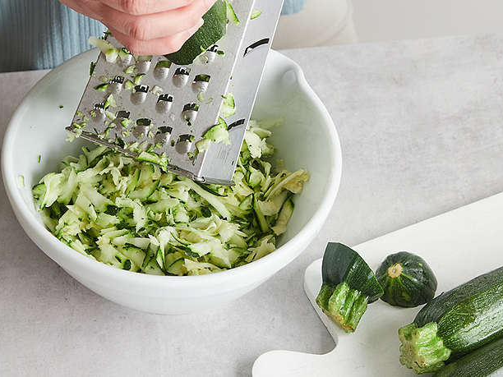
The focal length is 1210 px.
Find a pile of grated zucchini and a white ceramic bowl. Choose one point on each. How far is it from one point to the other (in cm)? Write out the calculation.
Pile of grated zucchini: pixel (169, 210), depth ≈ 84.0 cm
White ceramic bowl: pixel (155, 291), depth ≈ 77.9 cm
Offset across the image ≈ 5.1 cm
Depth offset = 84.0 - 77.9 = 6.1 cm
Straight-line distance = sqrt(offset across the image^2 + depth offset^2) = sqrt(5.1^2 + 6.1^2) = 8.0 cm
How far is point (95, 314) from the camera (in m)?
0.87
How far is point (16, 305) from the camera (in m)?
0.86
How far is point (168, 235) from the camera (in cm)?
82.2
